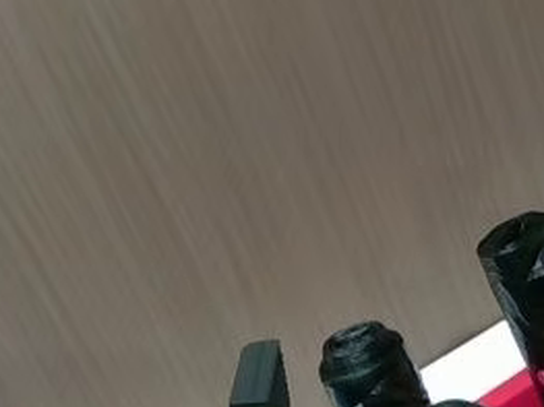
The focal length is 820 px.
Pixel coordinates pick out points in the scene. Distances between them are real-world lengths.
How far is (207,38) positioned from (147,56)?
38 millimetres

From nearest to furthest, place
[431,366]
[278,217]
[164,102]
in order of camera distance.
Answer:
[164,102] → [278,217] → [431,366]

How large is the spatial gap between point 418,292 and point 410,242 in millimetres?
40

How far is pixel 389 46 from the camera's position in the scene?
1.817 ft

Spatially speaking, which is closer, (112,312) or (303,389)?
(112,312)

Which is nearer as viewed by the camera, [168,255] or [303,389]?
[168,255]

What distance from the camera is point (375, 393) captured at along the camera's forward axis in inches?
14.75

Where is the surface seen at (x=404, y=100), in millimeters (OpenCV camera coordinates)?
(93, -72, 567)

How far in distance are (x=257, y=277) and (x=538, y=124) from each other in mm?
239

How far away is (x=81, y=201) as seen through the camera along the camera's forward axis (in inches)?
20.67

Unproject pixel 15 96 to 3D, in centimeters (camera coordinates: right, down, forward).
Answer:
(-14.6, -6.4, 50.0)

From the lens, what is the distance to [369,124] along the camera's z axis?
56.4 centimetres

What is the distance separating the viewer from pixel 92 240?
53.2 centimetres

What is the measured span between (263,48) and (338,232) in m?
0.139

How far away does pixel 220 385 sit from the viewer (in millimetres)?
580

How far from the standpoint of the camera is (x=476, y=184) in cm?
60.0

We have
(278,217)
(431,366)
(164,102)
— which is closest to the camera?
(164,102)

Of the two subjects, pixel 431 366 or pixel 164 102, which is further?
pixel 431 366

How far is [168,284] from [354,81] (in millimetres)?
179

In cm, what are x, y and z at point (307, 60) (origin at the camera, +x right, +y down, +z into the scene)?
(2.3, -9.5, 54.0)

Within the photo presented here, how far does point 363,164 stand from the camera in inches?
22.47

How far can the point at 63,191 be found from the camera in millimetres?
521
